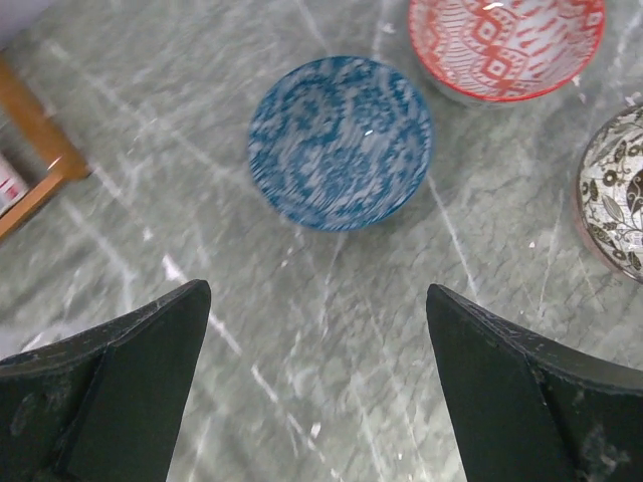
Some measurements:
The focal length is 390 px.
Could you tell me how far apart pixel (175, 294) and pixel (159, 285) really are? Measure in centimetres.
20.2
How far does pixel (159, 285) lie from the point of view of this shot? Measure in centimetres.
31.1
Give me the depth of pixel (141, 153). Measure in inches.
13.1
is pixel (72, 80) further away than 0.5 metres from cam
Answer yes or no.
No.
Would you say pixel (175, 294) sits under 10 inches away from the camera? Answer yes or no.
Yes.
